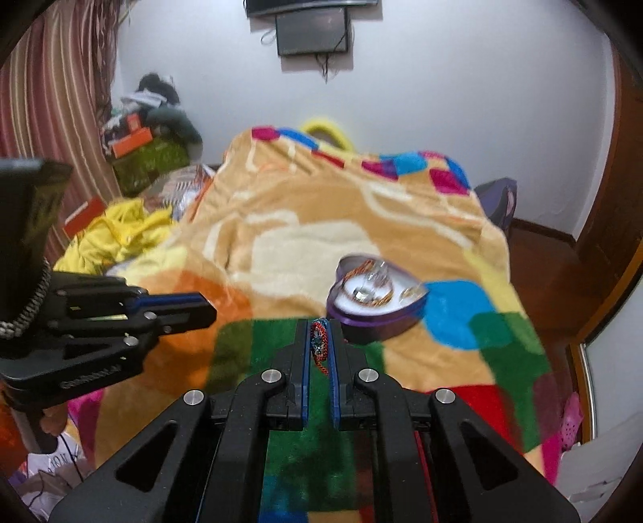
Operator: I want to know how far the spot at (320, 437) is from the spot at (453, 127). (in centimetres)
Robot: 150.0
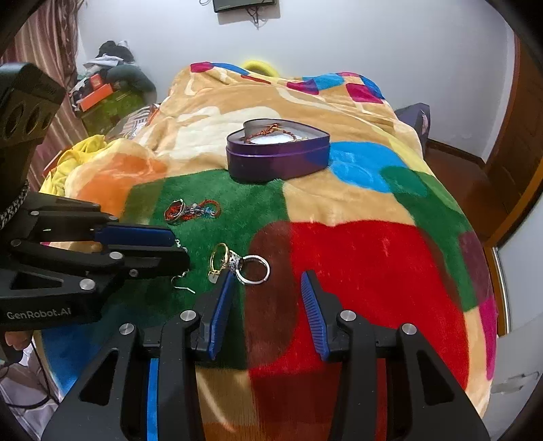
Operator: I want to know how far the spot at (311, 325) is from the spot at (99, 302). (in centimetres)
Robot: 9.4
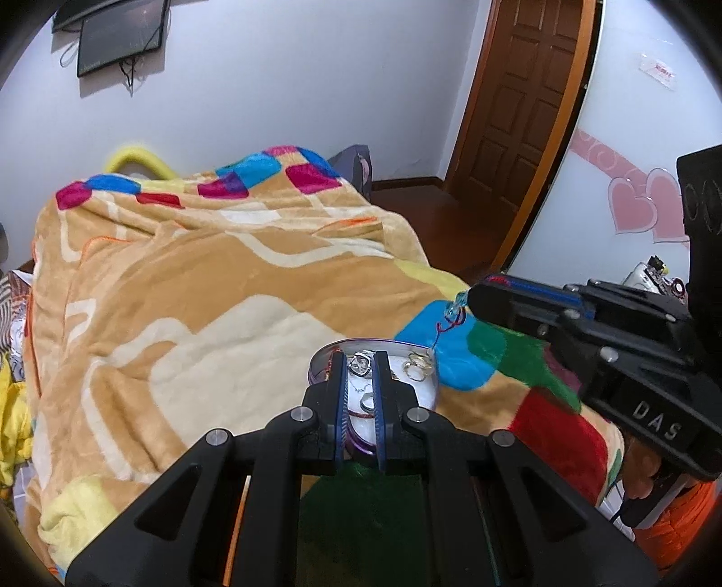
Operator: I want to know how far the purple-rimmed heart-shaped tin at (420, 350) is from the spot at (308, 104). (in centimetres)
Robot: 137.5
